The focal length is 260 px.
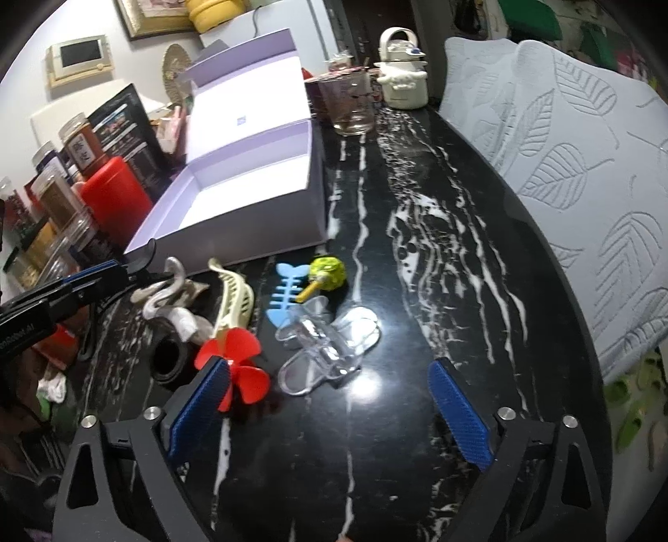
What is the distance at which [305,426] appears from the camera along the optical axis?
0.137 m

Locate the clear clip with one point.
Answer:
(330,346)

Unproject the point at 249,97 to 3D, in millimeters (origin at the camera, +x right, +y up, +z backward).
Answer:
(-137, 324, -342)

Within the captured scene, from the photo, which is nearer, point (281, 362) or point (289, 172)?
point (281, 362)

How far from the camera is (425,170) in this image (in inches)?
10.68

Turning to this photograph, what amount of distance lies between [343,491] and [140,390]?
195mm

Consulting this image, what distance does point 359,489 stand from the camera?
0.350ft

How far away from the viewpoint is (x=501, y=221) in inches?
7.77

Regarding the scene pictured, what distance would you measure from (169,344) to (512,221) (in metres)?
0.321

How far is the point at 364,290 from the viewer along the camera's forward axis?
0.618 feet

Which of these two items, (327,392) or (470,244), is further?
(470,244)

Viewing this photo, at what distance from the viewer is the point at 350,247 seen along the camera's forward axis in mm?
219

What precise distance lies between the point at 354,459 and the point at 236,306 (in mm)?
131

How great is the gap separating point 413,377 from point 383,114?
0.510 m

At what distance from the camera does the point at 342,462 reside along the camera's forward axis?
0.390 feet

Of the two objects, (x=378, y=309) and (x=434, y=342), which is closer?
(x=434, y=342)

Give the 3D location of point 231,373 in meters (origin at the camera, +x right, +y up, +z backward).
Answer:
(-0.058, -0.053, -0.140)

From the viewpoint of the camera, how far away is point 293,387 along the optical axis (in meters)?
0.154

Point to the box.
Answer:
[250,196]
